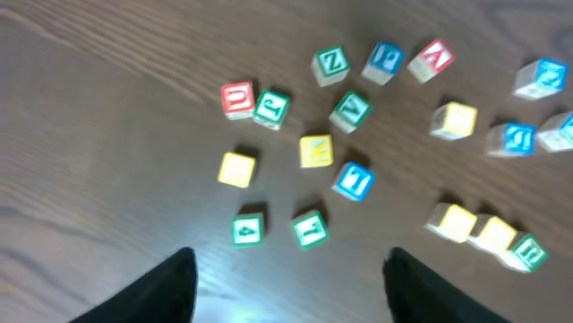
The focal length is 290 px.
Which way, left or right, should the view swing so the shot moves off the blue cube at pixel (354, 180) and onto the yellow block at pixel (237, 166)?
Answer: left
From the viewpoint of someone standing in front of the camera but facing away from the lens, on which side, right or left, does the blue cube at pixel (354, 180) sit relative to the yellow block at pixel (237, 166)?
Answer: right
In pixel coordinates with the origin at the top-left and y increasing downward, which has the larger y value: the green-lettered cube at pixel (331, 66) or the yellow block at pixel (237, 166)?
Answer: the yellow block
